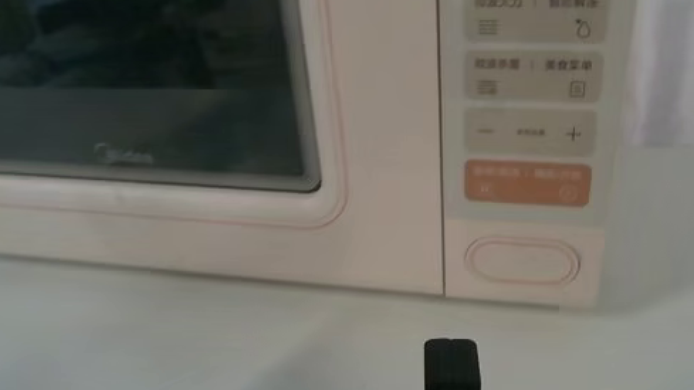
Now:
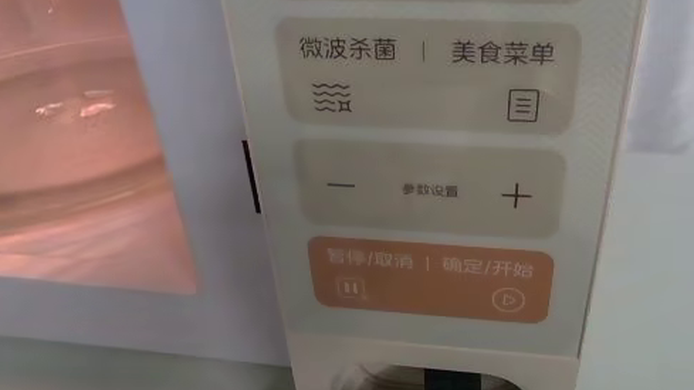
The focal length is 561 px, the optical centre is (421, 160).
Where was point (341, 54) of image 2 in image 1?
[493, 66]
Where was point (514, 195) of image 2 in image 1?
[572, 133]
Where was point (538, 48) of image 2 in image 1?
[584, 63]
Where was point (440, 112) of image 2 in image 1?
[538, 93]
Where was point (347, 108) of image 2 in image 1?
[493, 91]
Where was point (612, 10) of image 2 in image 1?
[616, 46]
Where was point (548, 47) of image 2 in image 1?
[589, 62]
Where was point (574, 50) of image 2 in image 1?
[600, 63]
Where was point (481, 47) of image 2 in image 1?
[559, 62]
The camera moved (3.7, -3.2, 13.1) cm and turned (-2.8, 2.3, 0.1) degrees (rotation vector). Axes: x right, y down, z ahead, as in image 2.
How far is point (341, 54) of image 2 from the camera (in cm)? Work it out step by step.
In image 1: (493, 66)
Lens distortion: small
Corrected for the turn = (493, 66) rotated by (2.8, -2.3, -0.1) degrees = (471, 38)
Parallax in x = 471 − 341 = 130 px
Pixels from centre = 471 − 421 = 50 px
Depth = (focal length × move right − pixels from centre × move ahead) ÷ parallax = (561 × 3.7 − 50 × 13.1) ÷ 130 = (2075.7 − 655) ÷ 130 = 1420.7 ÷ 130 = 10.9 cm
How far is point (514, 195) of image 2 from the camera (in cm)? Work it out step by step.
In image 1: (572, 133)
Lens distortion: small
Corrected for the turn = (572, 133) rotated by (2.8, -2.3, -0.1) degrees = (549, 106)
Parallax in y = 106 − 195 = -89 px
Pixels from centre = 106 − 160 = -54 px
Depth = (focal length × move down − pixels from centre × move ahead) ÷ parallax = (561 × (-3.2) − (-54) × 13.1) ÷ (-89) = (-1795.2 − (-707.4)) ÷ (-89) = -1087.8 ÷ (-89) = 12.2 cm
